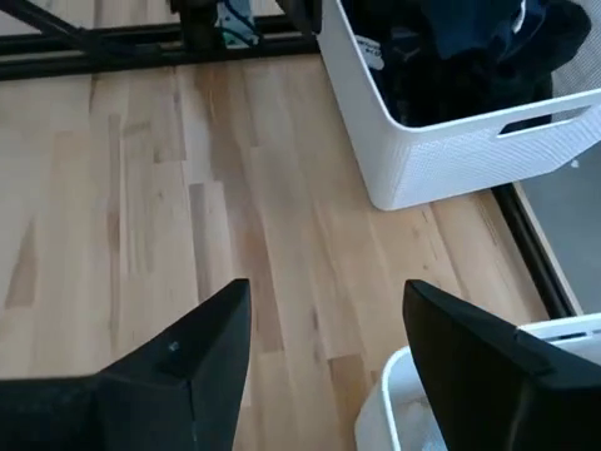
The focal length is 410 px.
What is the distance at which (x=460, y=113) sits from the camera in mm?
447

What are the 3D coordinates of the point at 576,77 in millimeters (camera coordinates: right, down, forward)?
(328, -176, 482)

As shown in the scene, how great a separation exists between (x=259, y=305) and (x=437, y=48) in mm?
330

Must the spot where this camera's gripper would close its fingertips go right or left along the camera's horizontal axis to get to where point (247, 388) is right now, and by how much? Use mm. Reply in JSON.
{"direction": "left", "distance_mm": 66}

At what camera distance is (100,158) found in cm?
54.3

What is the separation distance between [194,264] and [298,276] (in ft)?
0.41

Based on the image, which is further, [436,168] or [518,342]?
[436,168]

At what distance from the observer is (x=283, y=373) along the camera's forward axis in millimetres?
440

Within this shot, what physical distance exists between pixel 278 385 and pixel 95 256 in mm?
263

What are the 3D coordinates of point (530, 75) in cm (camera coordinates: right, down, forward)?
(24.2, -15.8, 42.8)

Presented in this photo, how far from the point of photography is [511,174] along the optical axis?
1.637ft

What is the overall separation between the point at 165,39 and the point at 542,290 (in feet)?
2.09

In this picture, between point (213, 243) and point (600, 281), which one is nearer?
point (213, 243)

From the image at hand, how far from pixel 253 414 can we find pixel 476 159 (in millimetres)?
350

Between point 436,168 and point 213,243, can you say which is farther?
point 213,243

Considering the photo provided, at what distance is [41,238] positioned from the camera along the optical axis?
486mm

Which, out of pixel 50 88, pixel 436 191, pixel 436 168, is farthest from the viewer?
pixel 50 88

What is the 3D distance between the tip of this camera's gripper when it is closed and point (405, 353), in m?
0.16

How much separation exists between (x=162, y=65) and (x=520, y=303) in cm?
60.2

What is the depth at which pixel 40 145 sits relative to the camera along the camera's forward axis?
1.788ft

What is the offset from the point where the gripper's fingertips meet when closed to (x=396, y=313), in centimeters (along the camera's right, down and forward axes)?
(10.3, 8.4, 36.8)

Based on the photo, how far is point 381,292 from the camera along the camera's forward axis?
48.7cm

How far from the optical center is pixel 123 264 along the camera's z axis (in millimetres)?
479

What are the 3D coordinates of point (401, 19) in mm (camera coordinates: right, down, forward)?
(102, -208, 410)

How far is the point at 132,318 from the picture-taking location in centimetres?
45.3

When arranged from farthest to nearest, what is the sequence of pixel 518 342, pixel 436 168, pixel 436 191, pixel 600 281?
1. pixel 600 281
2. pixel 436 191
3. pixel 436 168
4. pixel 518 342

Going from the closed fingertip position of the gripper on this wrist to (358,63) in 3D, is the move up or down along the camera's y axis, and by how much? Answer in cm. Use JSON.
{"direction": "up", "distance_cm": 16.4}
